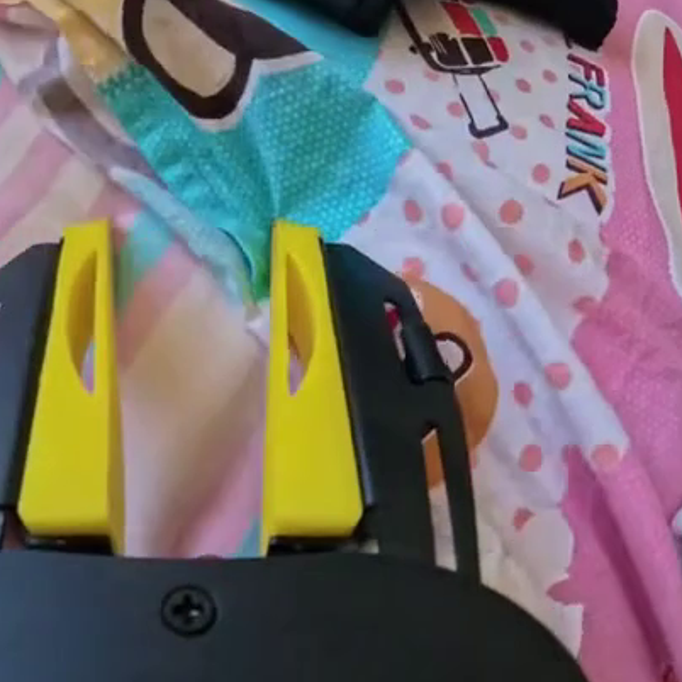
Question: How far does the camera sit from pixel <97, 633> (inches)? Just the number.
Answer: 1.7

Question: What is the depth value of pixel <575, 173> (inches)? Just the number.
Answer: 7.0

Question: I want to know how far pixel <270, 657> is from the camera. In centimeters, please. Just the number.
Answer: 4.8

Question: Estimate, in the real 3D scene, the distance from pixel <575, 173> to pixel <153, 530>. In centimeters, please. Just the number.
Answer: 19.3

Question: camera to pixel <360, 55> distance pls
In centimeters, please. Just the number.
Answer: 16.8

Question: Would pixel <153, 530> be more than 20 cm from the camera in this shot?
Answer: no

